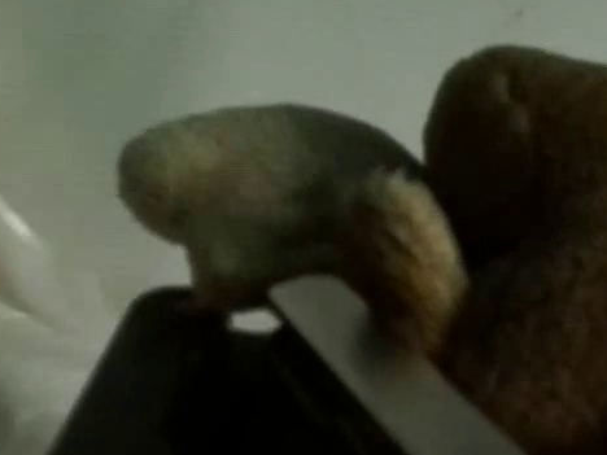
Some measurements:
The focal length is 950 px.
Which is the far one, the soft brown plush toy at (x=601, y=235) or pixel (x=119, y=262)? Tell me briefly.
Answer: Pixel (x=119, y=262).
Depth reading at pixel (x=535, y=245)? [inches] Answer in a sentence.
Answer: It's 4.5 inches away.
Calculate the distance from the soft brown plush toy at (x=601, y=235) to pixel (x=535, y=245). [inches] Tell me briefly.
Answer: Straight line: 0.3 inches.
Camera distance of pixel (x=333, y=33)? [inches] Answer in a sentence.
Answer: The camera is 10.1 inches from pixel (x=333, y=33).
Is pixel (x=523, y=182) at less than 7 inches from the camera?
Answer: yes
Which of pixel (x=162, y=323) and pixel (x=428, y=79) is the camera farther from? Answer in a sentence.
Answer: The more distant is pixel (x=428, y=79).
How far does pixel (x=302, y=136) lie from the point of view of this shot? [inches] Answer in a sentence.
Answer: It's 5.2 inches away.
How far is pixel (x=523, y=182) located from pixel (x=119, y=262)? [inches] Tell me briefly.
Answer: Somewhere around 7.1 inches.
